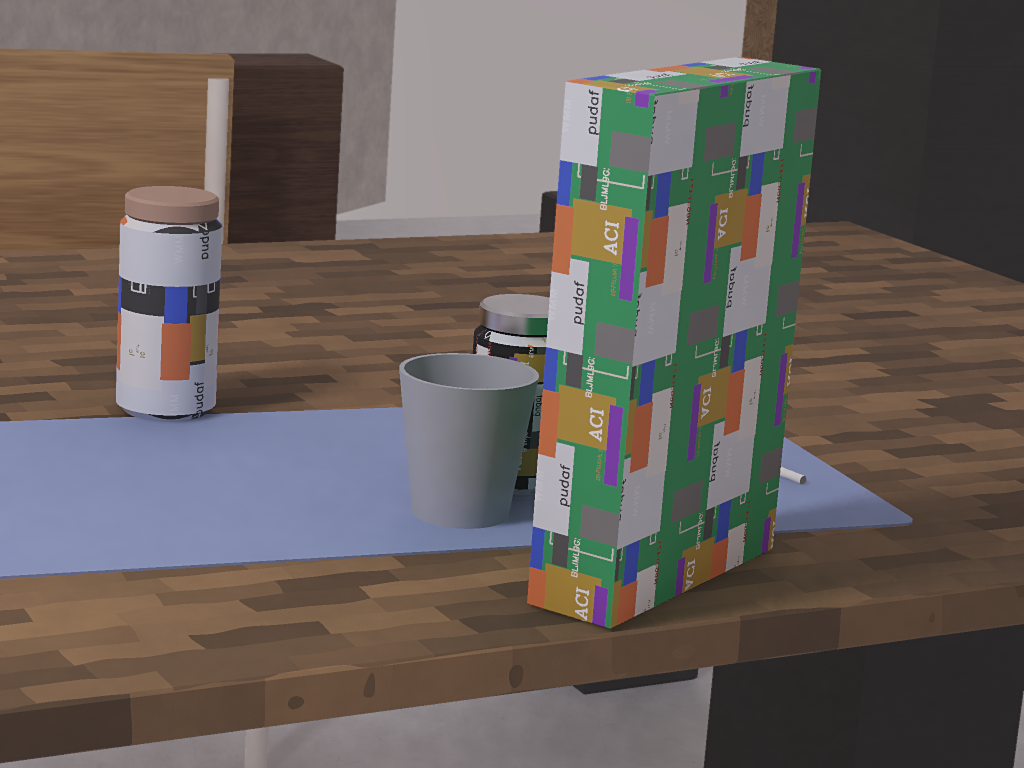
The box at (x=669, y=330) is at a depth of 128 cm.
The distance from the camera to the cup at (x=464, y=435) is 141 cm.
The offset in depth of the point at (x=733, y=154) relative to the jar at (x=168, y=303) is -29 cm.
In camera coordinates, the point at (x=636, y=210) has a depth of 123 cm.
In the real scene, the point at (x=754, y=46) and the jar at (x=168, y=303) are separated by 307 cm, point to point.
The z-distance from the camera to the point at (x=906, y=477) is 161 cm.
